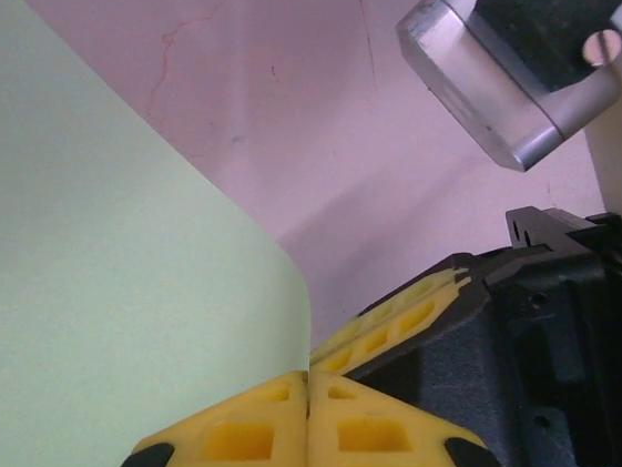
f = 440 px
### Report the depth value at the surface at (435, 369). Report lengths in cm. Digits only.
8.6

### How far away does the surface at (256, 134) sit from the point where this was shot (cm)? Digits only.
16.2

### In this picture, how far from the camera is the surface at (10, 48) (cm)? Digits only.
11.5

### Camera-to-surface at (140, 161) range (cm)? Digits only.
13.2

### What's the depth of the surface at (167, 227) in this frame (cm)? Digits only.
13.4

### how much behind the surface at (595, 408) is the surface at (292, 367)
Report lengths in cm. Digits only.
7.1

